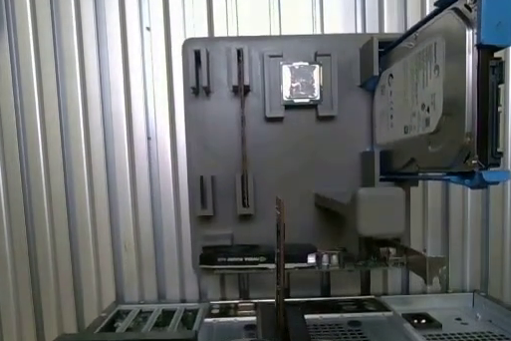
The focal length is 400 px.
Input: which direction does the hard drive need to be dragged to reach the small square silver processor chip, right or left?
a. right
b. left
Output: b. left
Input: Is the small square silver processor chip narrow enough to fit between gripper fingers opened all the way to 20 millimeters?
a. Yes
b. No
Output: b. No
